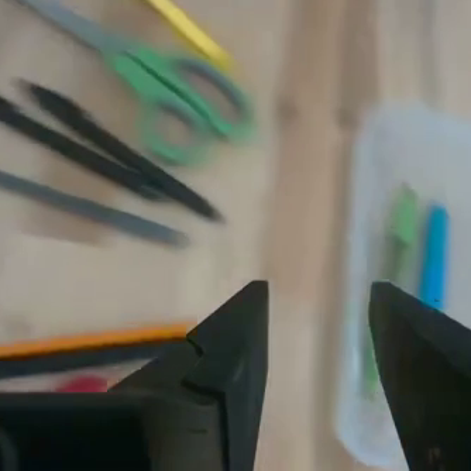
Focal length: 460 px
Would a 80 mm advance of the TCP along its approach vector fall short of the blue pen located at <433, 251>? yes
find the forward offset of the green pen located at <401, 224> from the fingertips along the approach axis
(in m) approximately 0.186 m
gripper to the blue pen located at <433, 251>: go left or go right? right
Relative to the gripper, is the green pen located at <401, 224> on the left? no
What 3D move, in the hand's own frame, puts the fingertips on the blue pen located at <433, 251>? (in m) 0.089 m right, 0.065 m down, 0.171 m forward
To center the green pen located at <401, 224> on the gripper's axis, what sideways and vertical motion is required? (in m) 0.071 m right, 0.053 m down
